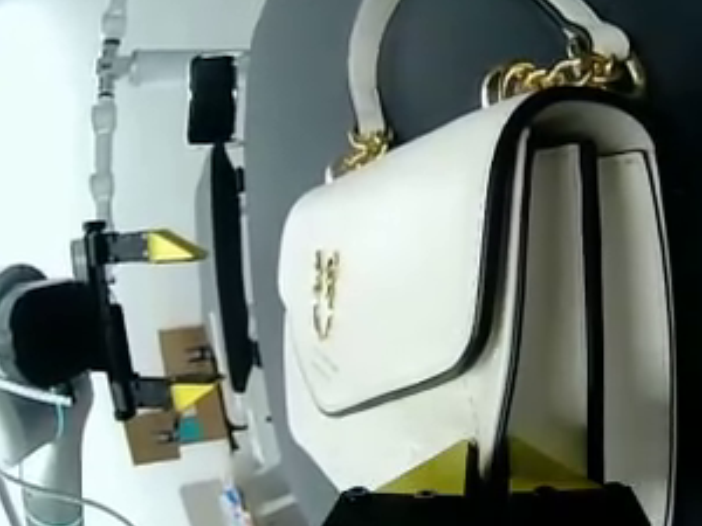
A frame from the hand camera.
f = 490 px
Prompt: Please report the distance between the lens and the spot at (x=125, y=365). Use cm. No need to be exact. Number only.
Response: 35

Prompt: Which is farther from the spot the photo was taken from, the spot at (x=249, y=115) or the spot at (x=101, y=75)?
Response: spot at (x=101, y=75)

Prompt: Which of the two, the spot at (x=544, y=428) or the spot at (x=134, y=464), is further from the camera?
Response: spot at (x=134, y=464)

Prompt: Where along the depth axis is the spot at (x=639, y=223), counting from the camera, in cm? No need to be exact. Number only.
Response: 10

